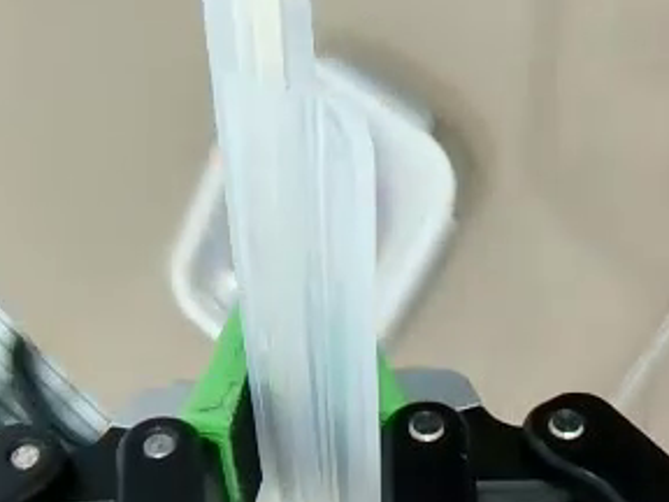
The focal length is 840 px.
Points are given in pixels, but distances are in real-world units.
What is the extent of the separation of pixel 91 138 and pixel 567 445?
570 millimetres

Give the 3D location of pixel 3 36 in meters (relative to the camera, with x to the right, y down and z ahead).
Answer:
(-0.277, -0.174, 0.648)

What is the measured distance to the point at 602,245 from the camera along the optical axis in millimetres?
453

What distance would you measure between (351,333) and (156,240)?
1.657 feet

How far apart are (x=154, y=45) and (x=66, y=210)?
0.543 feet

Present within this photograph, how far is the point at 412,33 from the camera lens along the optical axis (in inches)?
18.76

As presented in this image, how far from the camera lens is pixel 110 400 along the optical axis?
678 millimetres

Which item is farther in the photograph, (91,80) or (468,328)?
(91,80)

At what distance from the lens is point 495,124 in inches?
18.37

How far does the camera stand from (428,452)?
4.17 inches

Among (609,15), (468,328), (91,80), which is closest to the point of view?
(609,15)

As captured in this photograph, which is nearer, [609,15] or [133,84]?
[609,15]

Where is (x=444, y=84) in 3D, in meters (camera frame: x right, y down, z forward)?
(0.064, -0.095, 0.475)

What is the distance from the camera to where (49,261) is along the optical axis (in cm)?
67.6

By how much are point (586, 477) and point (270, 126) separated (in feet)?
0.21

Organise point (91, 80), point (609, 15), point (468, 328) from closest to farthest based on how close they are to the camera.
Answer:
1. point (609, 15)
2. point (468, 328)
3. point (91, 80)

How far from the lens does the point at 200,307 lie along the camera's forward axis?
594 millimetres

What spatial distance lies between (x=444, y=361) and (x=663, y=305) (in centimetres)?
14.1

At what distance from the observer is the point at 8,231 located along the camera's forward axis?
0.69 meters

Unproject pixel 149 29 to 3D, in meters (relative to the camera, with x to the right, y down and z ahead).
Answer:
(-0.131, -0.155, 0.570)

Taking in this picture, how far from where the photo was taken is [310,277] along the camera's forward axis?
0.12 m

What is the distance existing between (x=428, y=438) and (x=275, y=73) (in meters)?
0.05
